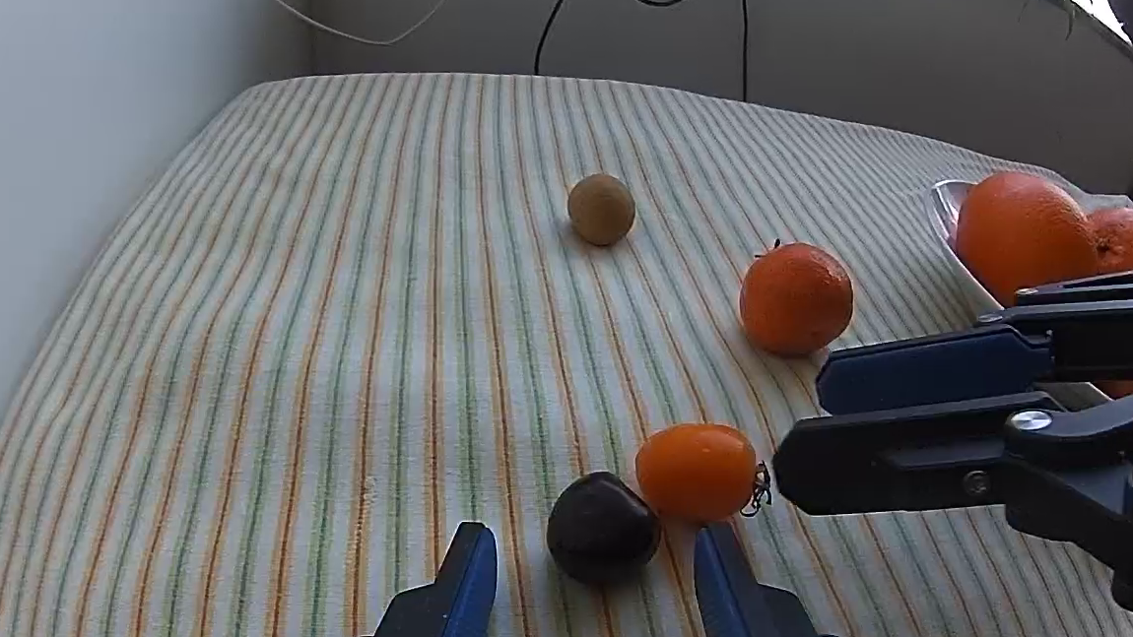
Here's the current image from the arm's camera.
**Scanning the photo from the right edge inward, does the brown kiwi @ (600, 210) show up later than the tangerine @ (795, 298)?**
yes

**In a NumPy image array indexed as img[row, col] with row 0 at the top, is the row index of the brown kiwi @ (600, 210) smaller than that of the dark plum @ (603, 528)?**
yes

